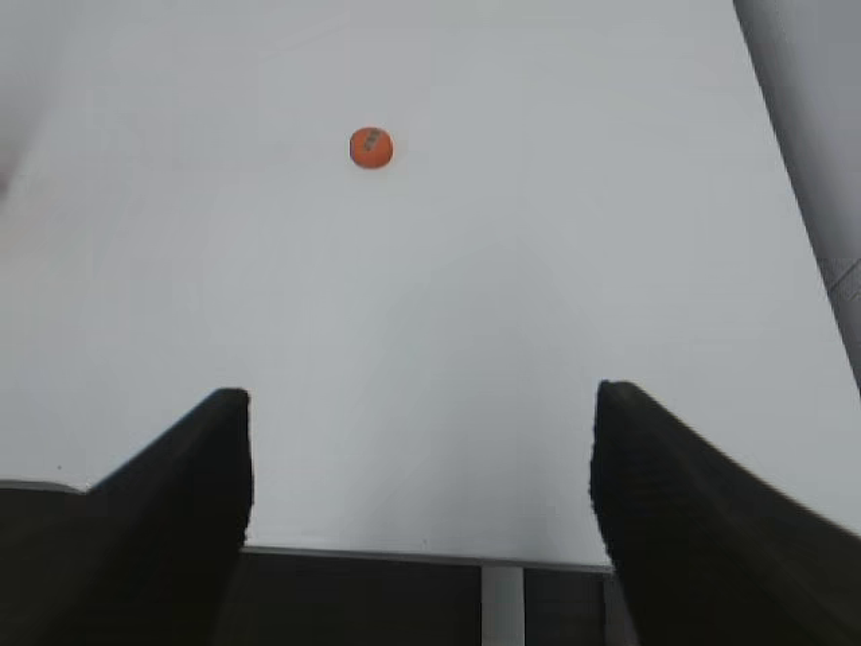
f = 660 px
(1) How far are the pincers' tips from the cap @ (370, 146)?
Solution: approximately 35.3 centimeters
